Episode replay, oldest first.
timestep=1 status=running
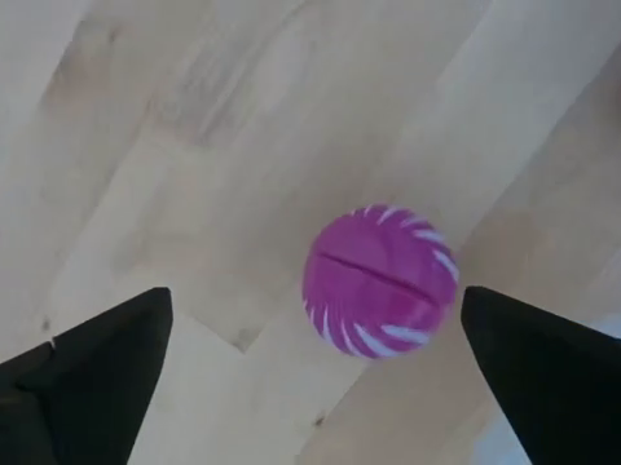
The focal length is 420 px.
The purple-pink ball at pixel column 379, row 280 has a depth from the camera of 5 inches.
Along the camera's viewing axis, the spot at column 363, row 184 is 7 inches out.
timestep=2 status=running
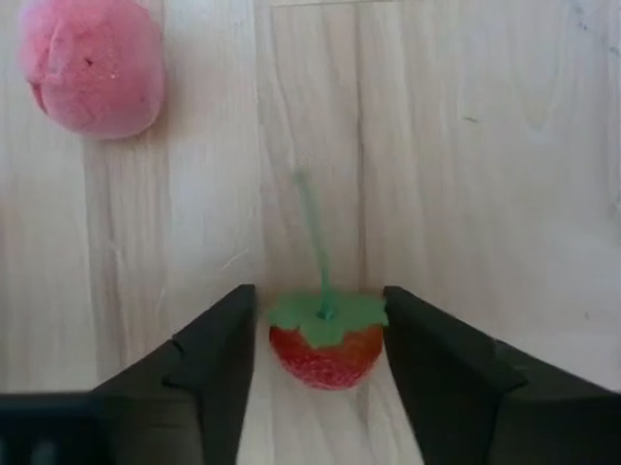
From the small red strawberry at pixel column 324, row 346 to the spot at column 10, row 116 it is 4 inches.
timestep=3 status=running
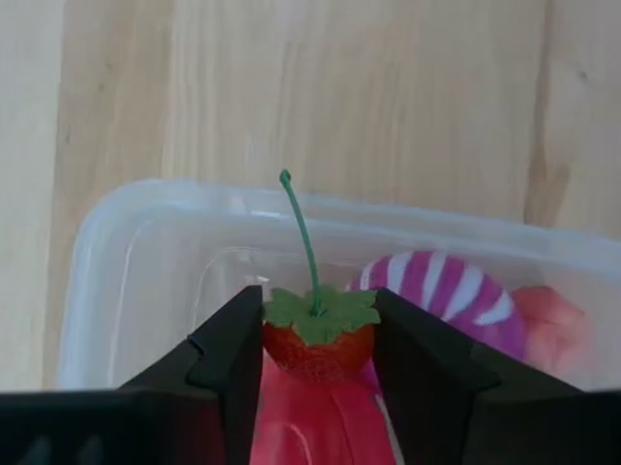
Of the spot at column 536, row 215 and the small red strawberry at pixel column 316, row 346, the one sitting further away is the spot at column 536, row 215.
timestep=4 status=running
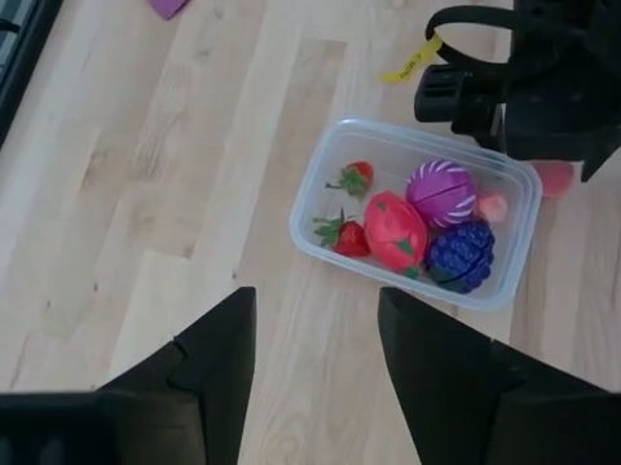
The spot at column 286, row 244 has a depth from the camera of 15 inches.
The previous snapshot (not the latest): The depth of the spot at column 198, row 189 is 6 inches.
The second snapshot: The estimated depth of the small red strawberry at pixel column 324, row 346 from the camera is 4 inches.
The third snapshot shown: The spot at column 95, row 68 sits 7 inches from the camera.
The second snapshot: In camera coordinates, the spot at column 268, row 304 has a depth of 4 inches.
